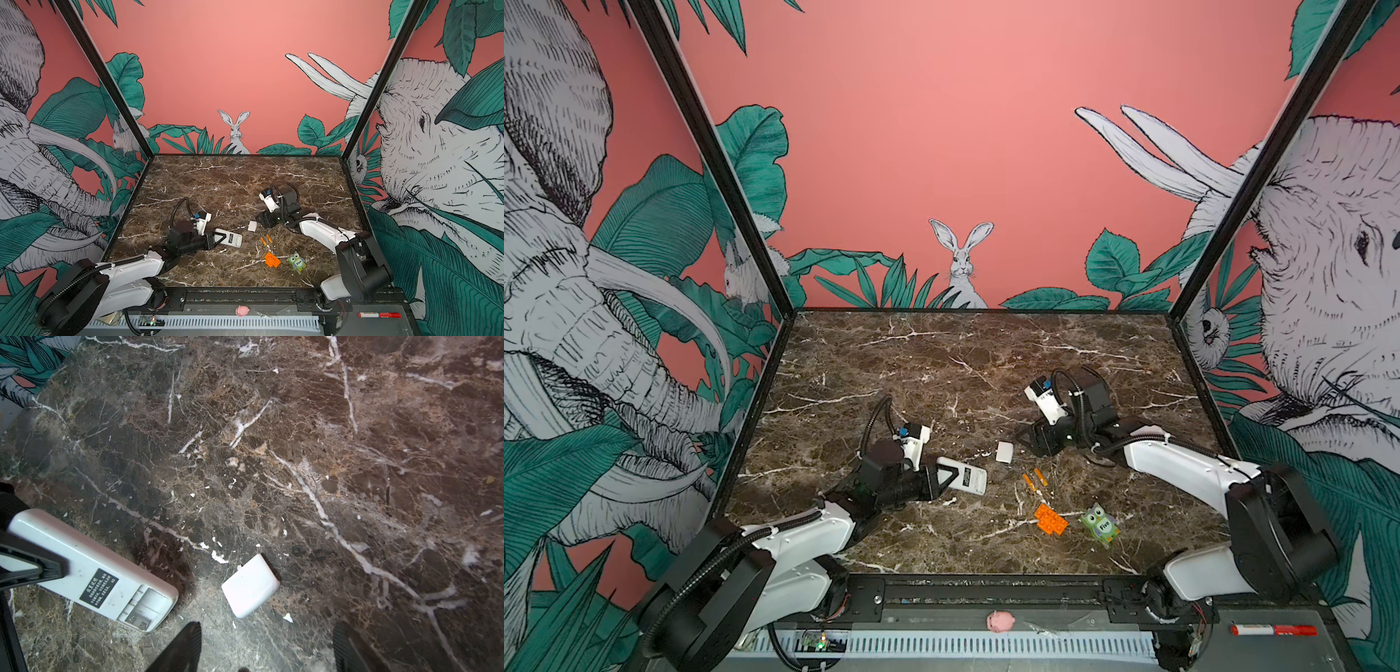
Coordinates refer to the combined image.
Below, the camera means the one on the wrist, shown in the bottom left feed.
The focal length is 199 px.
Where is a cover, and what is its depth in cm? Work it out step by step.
Position in the image: (250, 586)
Edges: (229, 603), (274, 567)
Size in pixels = √((274 - 229)² + (603 - 567)²) = 58 px
Actual size ≈ 5.2 cm
Depth = focal length × actual size / size in pixels = 199 × 5.2 / 58 = 17.8 cm
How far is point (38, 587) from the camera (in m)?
0.27
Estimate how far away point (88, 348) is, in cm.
39.8
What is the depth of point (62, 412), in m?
0.36
